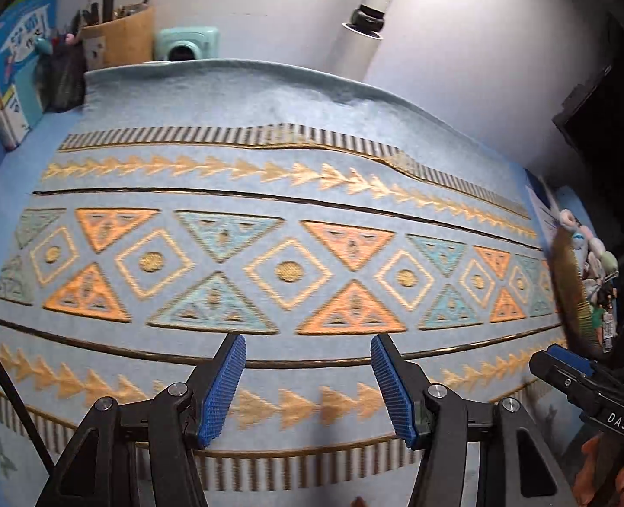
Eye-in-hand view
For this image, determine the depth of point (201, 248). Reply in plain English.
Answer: That's 173 mm.
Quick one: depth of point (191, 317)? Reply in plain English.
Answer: It's 151 mm away.
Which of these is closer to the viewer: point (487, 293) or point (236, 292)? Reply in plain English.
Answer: The closer one is point (236, 292).
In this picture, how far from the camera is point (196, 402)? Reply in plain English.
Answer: 67 mm or so.
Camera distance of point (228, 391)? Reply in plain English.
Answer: The camera is 86 mm from point (228, 391).
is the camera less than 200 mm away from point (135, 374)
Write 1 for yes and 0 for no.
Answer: 1
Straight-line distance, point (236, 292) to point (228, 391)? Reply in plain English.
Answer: Close to 86 mm.
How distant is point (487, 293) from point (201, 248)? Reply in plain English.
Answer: 272 mm or so.
